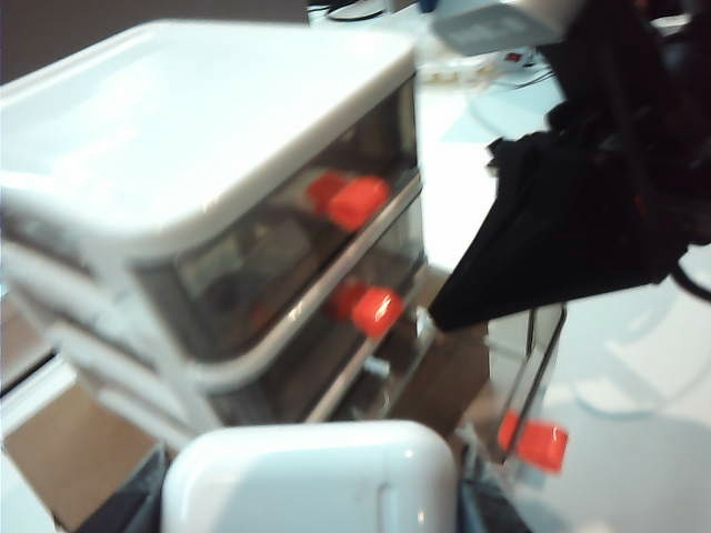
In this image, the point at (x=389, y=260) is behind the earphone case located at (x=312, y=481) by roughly 133 millimetres.
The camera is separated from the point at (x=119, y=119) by 172 millimetres.
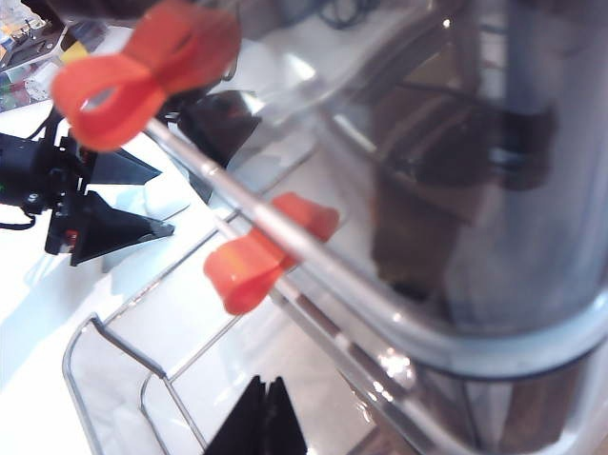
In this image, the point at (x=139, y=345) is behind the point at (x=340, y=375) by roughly 73 millimetres.
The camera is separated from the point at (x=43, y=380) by 345 millimetres.
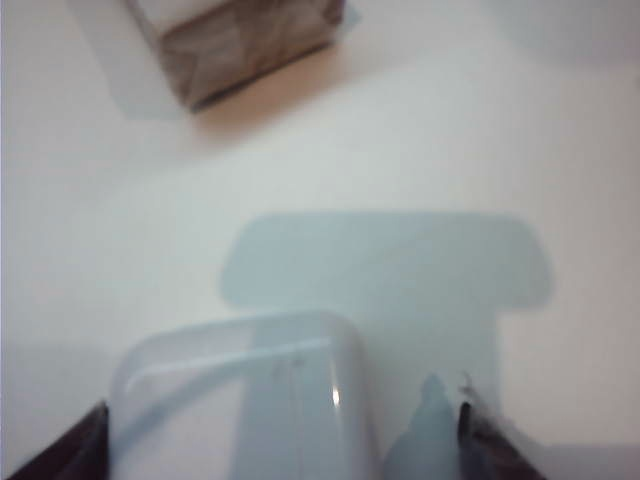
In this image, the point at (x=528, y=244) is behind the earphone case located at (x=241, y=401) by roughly 26 millimetres.
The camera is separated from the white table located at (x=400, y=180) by 122 millimetres.
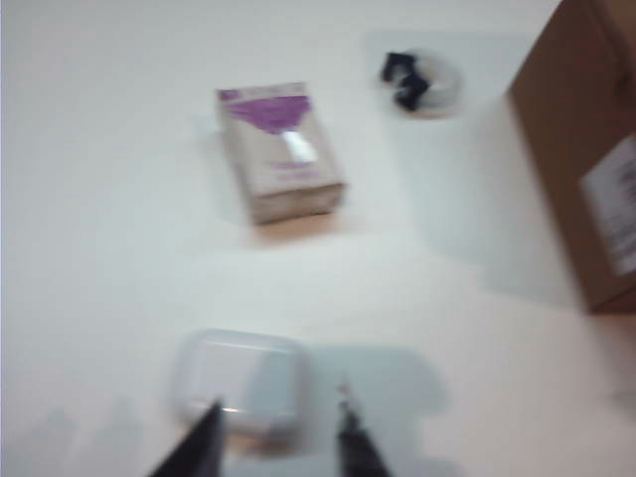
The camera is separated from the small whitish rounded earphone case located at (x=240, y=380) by 194 millimetres.
